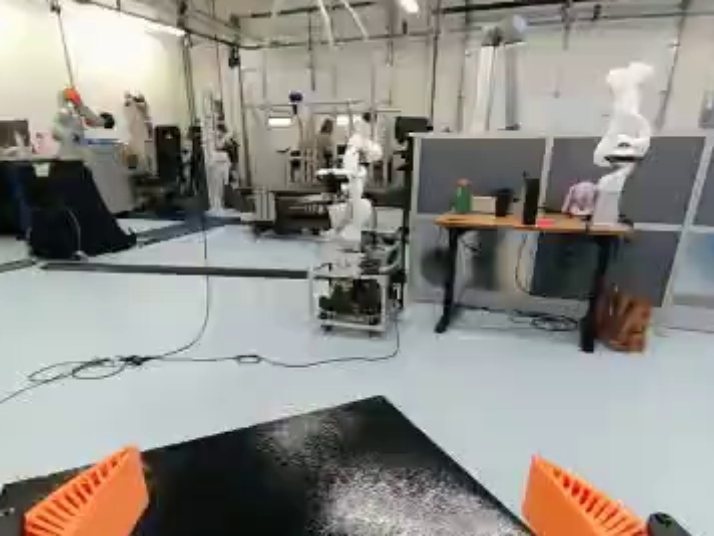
the point at 376,360 z distance from camera (centimetres):
272
the point at 29,284 observed depth (centimetres):
413
the point at 376,360 distance from the point at 612,45 (centimetres):
711
the point at 612,45 depth value (centimetres):
769
the point at 370,231 distance from lens (centimetres):
307
the point at 448,191 camera distance (centimetres):
355
the point at 428,223 depth from viewpoint (centimetres):
364
